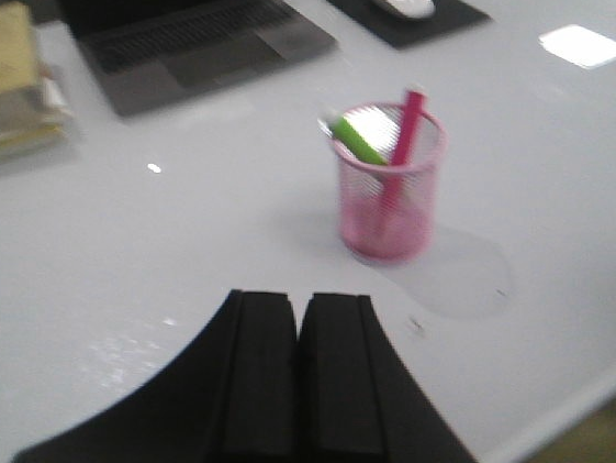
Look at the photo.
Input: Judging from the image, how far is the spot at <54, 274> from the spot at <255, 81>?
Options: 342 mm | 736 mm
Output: 342 mm
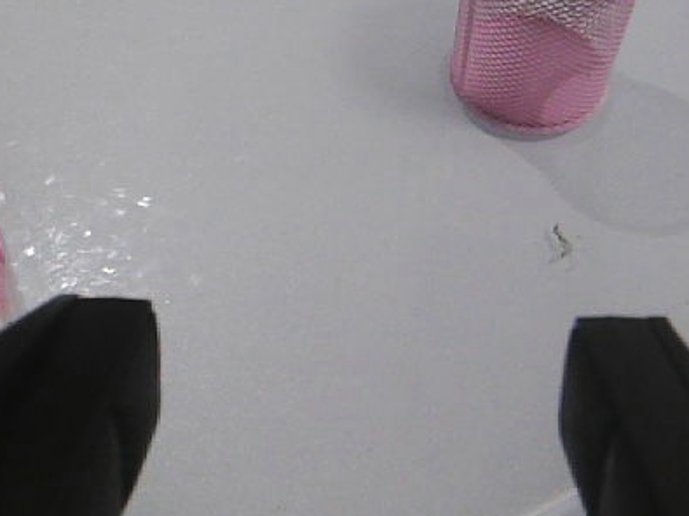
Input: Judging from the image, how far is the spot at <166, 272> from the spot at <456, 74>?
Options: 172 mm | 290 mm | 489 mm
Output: 172 mm
